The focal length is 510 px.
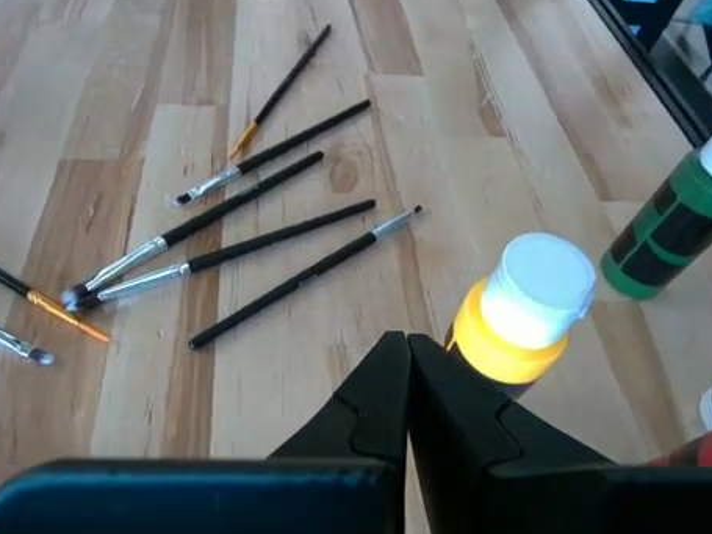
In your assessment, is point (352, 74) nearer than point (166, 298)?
No

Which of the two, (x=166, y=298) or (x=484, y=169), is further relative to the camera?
(x=484, y=169)

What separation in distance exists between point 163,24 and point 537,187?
0.28 metres

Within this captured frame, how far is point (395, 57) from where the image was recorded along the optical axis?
37.0 centimetres

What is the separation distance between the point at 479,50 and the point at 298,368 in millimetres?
298

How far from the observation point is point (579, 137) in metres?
0.34

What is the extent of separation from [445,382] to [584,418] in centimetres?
17.0

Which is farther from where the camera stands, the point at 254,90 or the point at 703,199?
the point at 254,90

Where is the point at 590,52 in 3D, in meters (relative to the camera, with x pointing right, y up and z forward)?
(0.191, 0.174, 0.411)

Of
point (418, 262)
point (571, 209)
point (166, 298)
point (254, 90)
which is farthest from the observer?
point (254, 90)

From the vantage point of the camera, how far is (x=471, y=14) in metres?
0.42

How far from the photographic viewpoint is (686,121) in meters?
0.37

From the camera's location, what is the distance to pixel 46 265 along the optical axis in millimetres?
232

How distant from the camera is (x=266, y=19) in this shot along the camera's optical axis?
38.1 centimetres

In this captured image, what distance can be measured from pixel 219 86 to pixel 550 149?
0.710ft

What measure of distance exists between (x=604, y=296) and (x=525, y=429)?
8.77 inches

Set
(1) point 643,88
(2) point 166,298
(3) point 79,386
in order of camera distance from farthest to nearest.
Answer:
(1) point 643,88 > (2) point 166,298 > (3) point 79,386

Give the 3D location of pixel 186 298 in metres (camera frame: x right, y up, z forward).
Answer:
(-0.077, -0.014, 0.231)

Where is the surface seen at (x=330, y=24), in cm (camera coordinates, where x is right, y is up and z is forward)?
(-1.9, 18.4, 38.7)

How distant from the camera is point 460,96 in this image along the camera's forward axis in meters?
0.35

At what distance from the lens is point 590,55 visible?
0.41 metres

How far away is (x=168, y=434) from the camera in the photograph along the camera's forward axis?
0.19m

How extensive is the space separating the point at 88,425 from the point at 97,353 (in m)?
0.03
